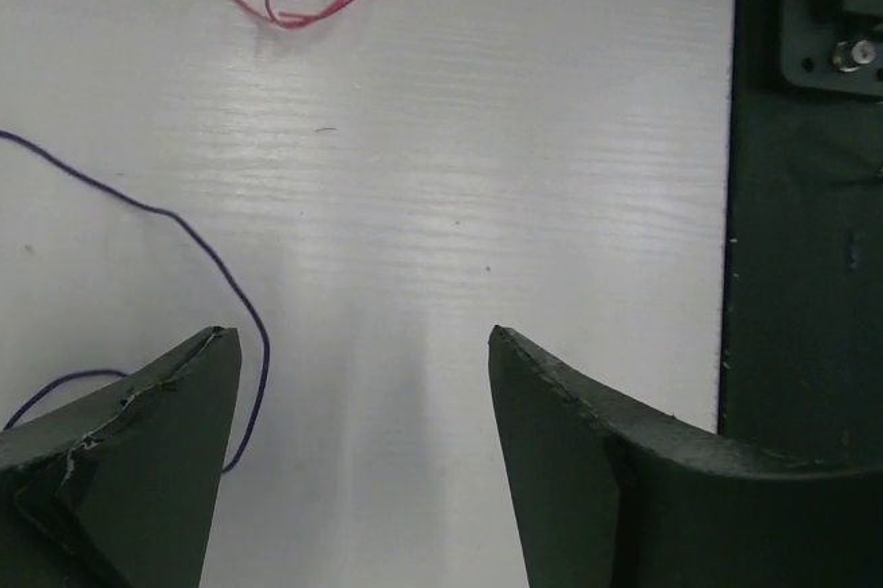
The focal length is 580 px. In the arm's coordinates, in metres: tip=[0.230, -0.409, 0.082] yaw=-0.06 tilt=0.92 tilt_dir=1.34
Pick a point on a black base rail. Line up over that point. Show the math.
Black base rail: pixel (828, 212)
Where the gripper would land: (325, 324)
Error right in the picture ~ 0.225 m
Error up in the picture ~ 0.048 m
Picture right, in the arm's axes = (cos(yaw), sin(yaw)) = (cos(-0.06), sin(-0.06)) = (0.998, -0.060)
Picture up, in the arm's axes = (-sin(yaw), cos(yaw)) = (0.060, 0.998)
Move = error right * picture right + error up * picture up = 0.225 * (0.998, -0.060) + 0.048 * (0.060, 0.998) = (0.227, 0.034) m
Goal = tip + move = (0.230, -0.409) + (0.227, 0.034) = (0.457, -0.375) m
Length of the move = sqrt(0.227**2 + 0.034**2) = 0.230 m
Lined up before moving (within 0.02 m)? 0.230 >= 0.02, so no
